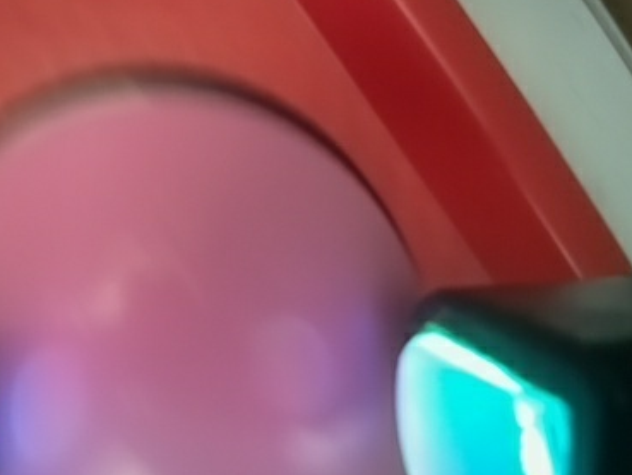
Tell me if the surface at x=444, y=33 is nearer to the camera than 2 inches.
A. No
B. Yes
A
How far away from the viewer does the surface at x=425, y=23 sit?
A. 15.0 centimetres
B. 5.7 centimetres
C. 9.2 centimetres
C
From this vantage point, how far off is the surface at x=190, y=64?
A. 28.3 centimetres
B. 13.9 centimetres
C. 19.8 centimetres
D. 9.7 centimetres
D
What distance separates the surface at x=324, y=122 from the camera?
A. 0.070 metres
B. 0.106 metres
B
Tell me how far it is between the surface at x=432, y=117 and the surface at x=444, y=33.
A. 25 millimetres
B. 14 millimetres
B
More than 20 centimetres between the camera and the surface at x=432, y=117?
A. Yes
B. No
B
